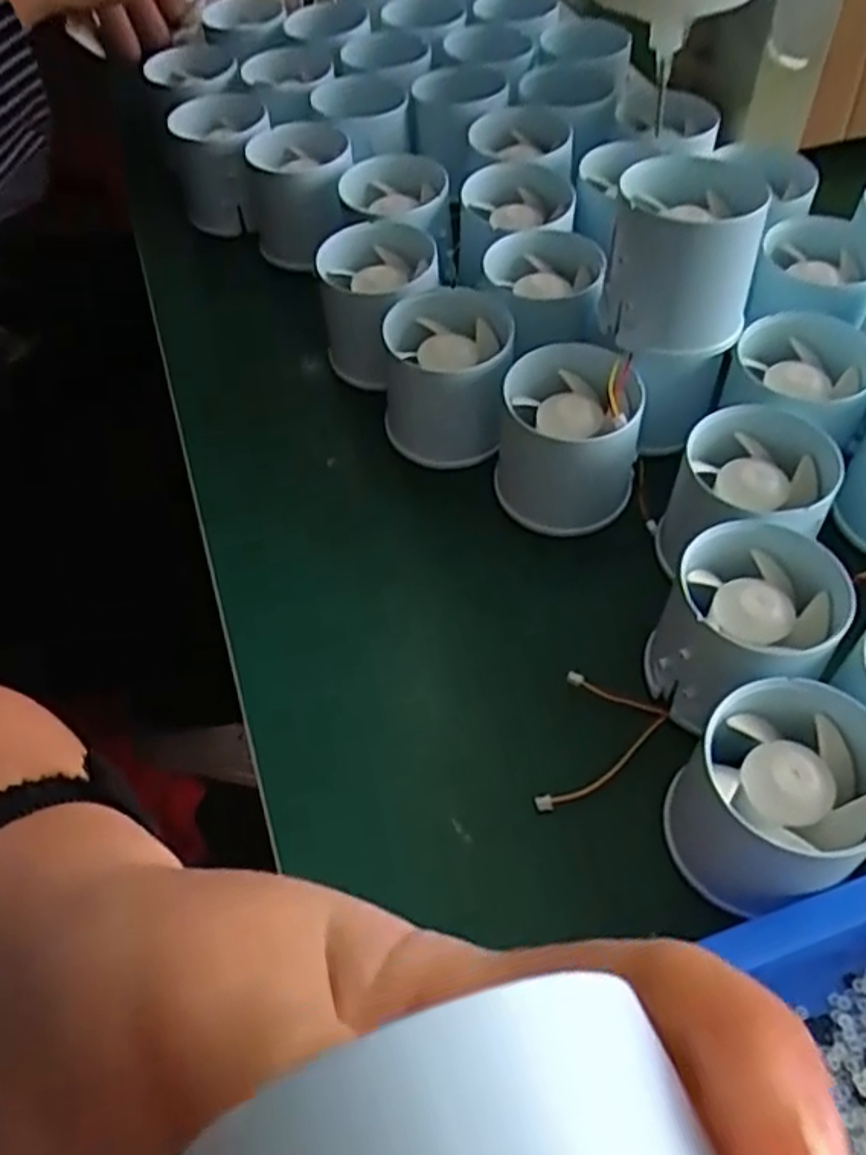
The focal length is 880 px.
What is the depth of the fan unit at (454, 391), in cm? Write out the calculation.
Edges: (447, 287), (447, 470)
Actual span ~ 7.6 cm
Apparent span = 470 - 287 = 183 px
Depth = focal length * actual span / apparent span = 880 * 7.6 / 183 = 36.5 cm
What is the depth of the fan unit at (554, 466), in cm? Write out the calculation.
Edges: (568, 343), (568, 537)
Actual span ~ 7.5 cm
Apparent span = 537 - 343 = 194 px
Depth = focal length * actual span / apparent span = 880 * 7.5 / 194 = 34.0 cm
